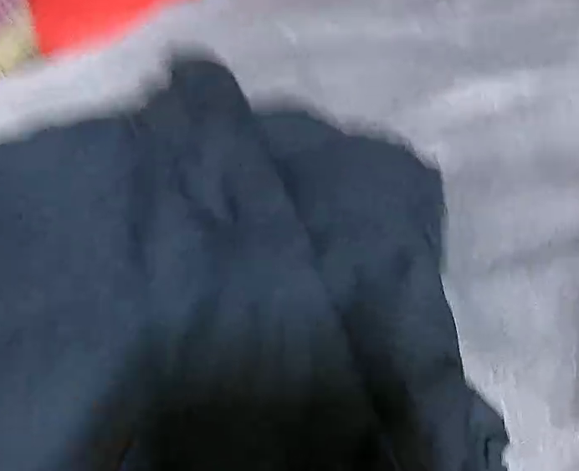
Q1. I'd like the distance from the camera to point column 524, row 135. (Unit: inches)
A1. Roughly 8.8 in.

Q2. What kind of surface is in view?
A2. It is a light grey surface that looks like wrinkled fabric.

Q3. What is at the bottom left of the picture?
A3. dark navy fabric

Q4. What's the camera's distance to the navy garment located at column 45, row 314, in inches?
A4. Roughly 7.0 in.

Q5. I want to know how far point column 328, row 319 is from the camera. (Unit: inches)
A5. Roughly 5.8 in.

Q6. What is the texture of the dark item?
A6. creased and folded

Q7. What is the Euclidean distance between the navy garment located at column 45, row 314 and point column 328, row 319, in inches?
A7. Roughly 4.3 in.

